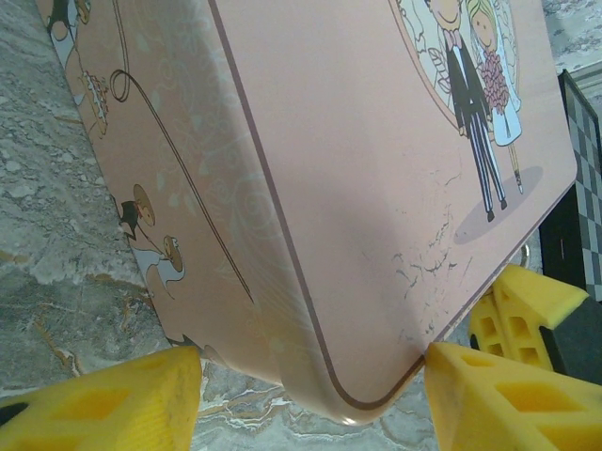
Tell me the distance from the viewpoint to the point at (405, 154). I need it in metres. 0.099 m
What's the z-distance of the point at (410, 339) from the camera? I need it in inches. 3.6 in
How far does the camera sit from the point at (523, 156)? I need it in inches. 6.3 in
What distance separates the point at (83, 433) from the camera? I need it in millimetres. 57 mm
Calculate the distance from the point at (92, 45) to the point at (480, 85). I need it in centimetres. 12.9 cm
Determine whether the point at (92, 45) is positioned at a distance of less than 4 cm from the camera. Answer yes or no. no
